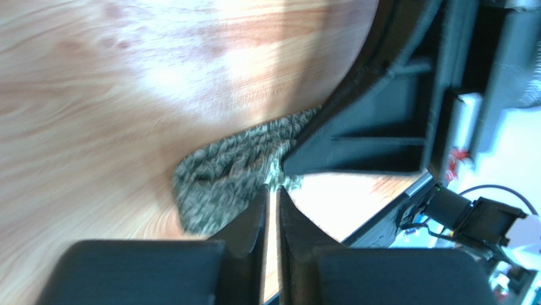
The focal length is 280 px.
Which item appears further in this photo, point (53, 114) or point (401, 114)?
point (401, 114)

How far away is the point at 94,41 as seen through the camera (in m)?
0.099

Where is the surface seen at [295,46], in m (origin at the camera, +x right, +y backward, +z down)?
(0.015, -0.158, -0.061)

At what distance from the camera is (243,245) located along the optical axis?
7.1 centimetres

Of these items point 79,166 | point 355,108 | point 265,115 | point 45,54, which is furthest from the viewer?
point 265,115

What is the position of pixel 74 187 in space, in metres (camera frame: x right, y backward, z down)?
(-0.083, -0.117, 0.015)

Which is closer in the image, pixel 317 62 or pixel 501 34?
pixel 501 34

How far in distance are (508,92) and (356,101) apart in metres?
0.065

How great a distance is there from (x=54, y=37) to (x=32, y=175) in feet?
0.172

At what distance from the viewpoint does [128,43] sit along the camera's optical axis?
0.106 metres

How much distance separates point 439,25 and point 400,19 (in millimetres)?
17

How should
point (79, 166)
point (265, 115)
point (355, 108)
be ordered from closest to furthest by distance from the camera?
point (79, 166) < point (355, 108) < point (265, 115)

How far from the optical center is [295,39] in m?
0.156

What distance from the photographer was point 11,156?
99mm

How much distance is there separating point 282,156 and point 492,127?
10.7 cm

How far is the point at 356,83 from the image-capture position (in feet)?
0.476

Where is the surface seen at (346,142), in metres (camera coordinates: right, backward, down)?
(0.044, -0.159, -0.006)

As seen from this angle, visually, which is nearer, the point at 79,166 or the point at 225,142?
the point at 79,166

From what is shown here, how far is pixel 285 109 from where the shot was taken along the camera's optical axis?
0.177 metres

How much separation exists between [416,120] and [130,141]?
143 mm

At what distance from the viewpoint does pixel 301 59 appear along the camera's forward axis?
0.166m

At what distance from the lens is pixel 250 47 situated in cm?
14.0

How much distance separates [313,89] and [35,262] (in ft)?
0.565
